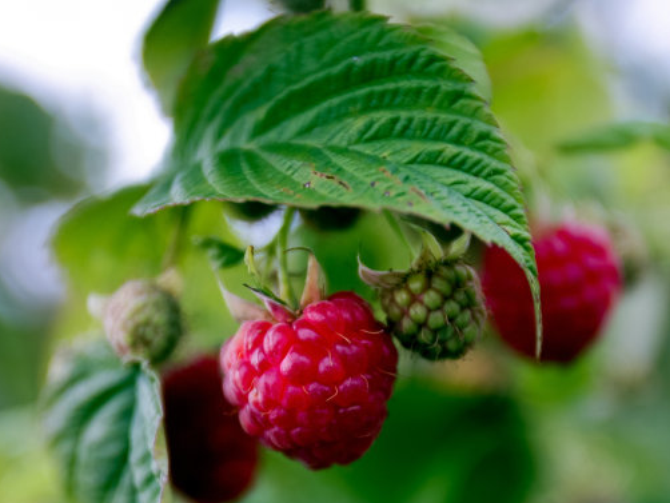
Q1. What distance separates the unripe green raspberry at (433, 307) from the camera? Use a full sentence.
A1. The unripe green raspberry at (433, 307) is at a depth of 150 mm.

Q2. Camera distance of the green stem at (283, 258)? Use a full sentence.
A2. In camera coordinates, the green stem at (283, 258) has a depth of 161 mm.

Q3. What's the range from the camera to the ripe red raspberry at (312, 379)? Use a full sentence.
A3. Along the camera's viewing axis, the ripe red raspberry at (312, 379) is 151 mm out.

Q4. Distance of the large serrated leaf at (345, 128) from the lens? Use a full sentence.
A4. Looking through the camera, the large serrated leaf at (345, 128) is about 153 mm away.

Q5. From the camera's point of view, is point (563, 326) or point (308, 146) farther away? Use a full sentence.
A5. Given point (308, 146) and point (563, 326), the farther one from the lens is point (563, 326).

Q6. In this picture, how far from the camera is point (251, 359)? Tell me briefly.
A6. The image puts point (251, 359) at a depth of 154 mm.

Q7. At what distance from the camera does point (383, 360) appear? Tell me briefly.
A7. Measured from the camera, point (383, 360) is 153 mm away.

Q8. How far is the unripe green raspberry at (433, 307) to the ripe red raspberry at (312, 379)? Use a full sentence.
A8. A string stretched from the unripe green raspberry at (433, 307) to the ripe red raspberry at (312, 379) would measure 16 mm.

